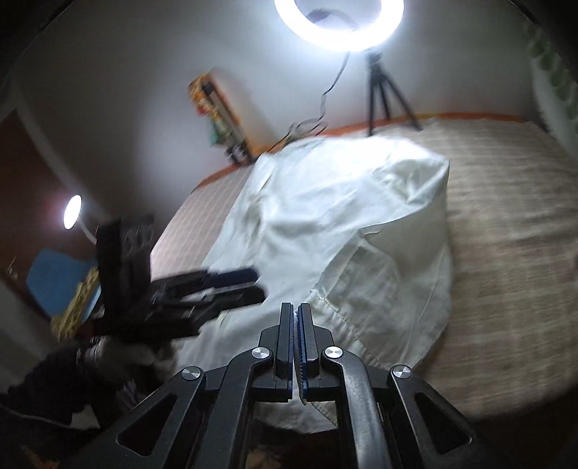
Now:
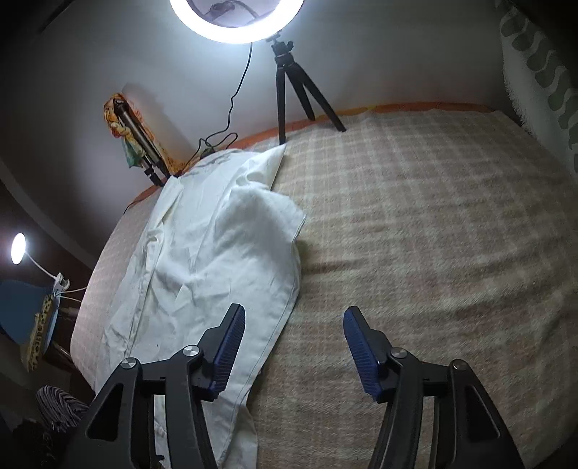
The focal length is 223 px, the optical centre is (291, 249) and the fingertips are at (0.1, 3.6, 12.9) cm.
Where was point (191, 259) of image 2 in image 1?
[314, 212]
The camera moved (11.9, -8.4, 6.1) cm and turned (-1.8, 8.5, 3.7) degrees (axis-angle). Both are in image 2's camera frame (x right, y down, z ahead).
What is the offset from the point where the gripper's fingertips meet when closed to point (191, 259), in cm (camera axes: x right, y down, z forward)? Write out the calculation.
Match in image 1: (314, 212)
Lens distortion: too large to triangulate
Depth by eye ≈ 28.6 cm
Right of the camera ≈ -13.9 cm
Down from the camera ≈ 1.4 cm
Offset = (right, down, depth) - fingertips = (-13.9, 1.4, 28.6) - (0.1, 3.6, 12.9) = (-14.0, -2.2, 15.7) cm
Between the fingers? no
